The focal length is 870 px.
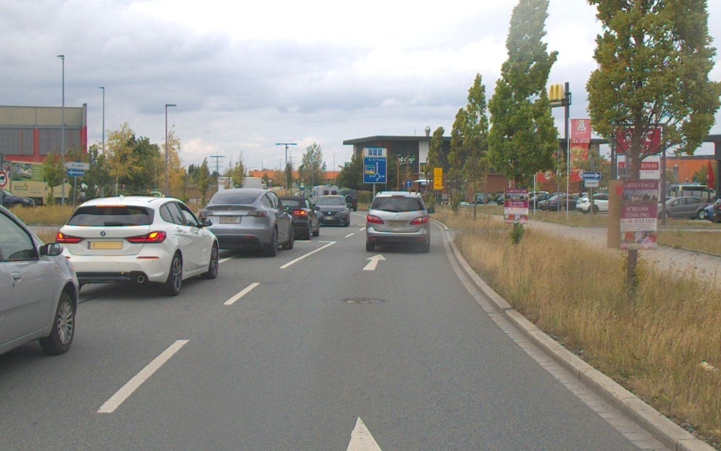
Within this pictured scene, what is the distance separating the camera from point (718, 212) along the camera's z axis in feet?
147

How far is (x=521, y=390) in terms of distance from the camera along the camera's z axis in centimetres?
718

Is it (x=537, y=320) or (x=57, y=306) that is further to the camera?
(x=537, y=320)

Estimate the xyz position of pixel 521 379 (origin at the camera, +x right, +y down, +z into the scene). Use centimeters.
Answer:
(138, 125, 746)

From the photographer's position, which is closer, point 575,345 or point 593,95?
point 575,345

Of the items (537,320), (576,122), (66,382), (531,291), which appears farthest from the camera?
(576,122)

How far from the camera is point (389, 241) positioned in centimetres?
2266

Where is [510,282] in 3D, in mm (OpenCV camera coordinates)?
(2217, 791, 12806)

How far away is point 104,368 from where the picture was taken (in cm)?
771

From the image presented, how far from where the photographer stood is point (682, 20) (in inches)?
402

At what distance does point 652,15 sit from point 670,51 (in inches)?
18.8

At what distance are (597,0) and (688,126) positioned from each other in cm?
205

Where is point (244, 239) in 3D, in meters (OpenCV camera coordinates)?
(-2.72, 0.30, 20.41)

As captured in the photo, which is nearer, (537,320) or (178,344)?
(178,344)

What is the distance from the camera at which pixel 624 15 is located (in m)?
11.6

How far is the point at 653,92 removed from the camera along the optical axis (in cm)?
1068

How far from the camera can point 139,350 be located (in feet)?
28.2

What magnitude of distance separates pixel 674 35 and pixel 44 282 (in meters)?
8.10

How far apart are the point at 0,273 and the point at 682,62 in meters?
7.88

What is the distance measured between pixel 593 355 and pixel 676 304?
340 centimetres

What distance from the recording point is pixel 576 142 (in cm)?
5737

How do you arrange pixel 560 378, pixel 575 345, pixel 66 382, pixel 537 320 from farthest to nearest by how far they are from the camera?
pixel 537 320
pixel 575 345
pixel 560 378
pixel 66 382

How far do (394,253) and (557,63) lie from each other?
20.6ft
